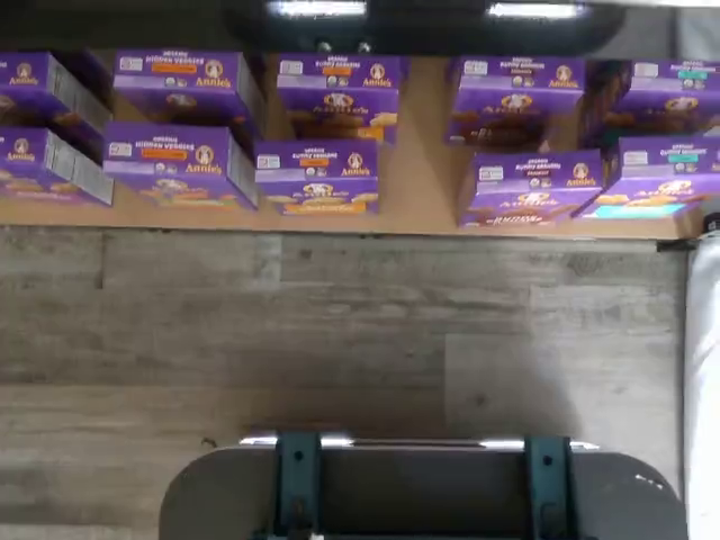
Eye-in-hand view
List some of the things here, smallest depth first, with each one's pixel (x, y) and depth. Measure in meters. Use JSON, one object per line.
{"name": "purple snack box", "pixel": [666, 97], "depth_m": 0.725}
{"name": "purple snack box", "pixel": [534, 188], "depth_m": 0.739}
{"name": "purple snack box", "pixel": [659, 177], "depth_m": 0.739}
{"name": "purple snack box", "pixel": [336, 177], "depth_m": 0.748}
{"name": "purple snack box", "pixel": [170, 165], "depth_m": 0.751}
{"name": "purple snack box", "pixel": [188, 87], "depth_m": 0.753}
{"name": "purple snack box", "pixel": [35, 163], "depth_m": 0.763}
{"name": "purple snack box", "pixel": [35, 88], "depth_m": 0.771}
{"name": "purple snack box", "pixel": [323, 96], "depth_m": 0.779}
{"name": "purple snack box", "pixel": [497, 101], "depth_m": 0.784}
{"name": "brown shelf", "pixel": [421, 176], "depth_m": 0.940}

